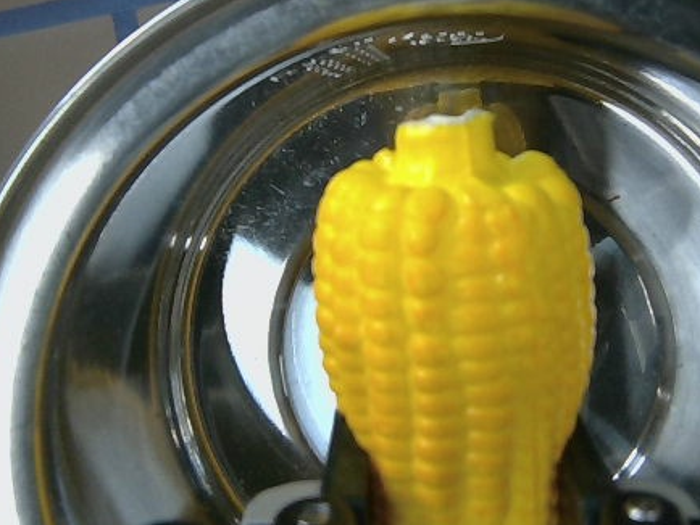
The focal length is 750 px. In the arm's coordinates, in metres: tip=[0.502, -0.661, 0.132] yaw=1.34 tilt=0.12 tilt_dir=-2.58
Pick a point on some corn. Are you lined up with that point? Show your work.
Corn: at (454, 306)
Where the gripper would land: (455, 449)
Gap right in the image ≈ 0.001 m
Gap up in the image ≈ 0.038 m
Image right, in the arm's axes = (cos(yaw), sin(yaw)) = (cos(1.34), sin(1.34)) = (0.229, 0.973)
Image up, in the arm's axes = (-sin(yaw), cos(yaw)) = (-0.973, 0.229)
Move = gap right × image right + gap up × image up = 0.001 × (0.229, 0.973) + 0.038 × (-0.973, 0.229) = (-0.037, 0.010) m
Target = tip + move = (0.502, -0.661) + (-0.037, 0.010) = (0.465, -0.651) m
Length of the move = √((-0.037)² + 0.010²) = 0.038 m
Lined up (within 0.02 m)? 0.038 ≥ 0.02, so no
